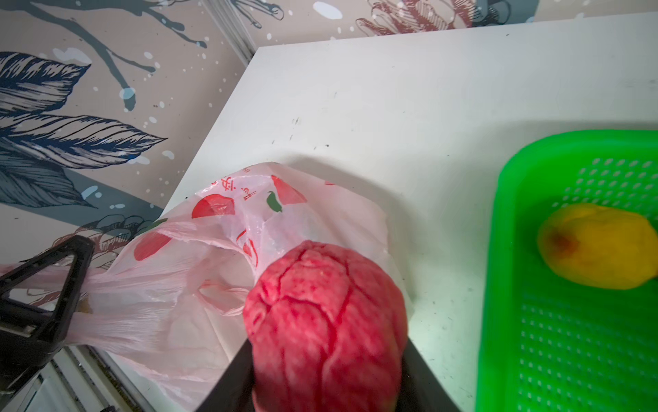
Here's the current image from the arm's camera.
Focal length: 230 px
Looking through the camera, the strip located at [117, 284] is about 22.1 cm away.
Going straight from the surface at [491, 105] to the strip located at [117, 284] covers 50.0 cm.
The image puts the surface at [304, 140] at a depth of 43.8 cm.
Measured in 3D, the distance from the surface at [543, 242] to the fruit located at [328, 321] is 24.9 cm.
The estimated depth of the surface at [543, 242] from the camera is 21.5 cm.
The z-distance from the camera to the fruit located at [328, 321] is 6.7 cm.
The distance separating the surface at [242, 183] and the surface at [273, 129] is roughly 22.6 cm.
